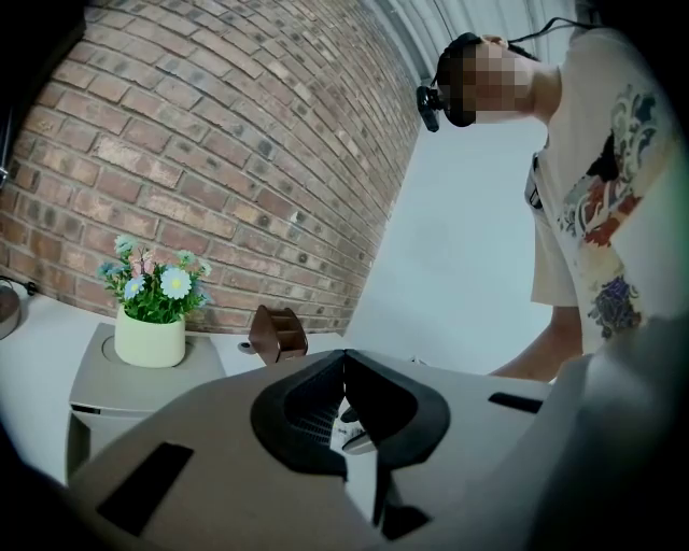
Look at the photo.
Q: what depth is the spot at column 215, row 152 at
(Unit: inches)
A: approximately 10.4 inches
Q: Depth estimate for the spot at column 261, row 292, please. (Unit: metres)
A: approximately 0.461 metres
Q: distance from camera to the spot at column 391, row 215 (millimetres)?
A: approximately 884 millimetres
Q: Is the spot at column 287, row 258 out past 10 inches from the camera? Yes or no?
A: yes
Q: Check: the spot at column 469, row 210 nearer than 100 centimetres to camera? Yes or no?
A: yes
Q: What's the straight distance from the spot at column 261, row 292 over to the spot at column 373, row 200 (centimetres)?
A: approximately 62.0 centimetres
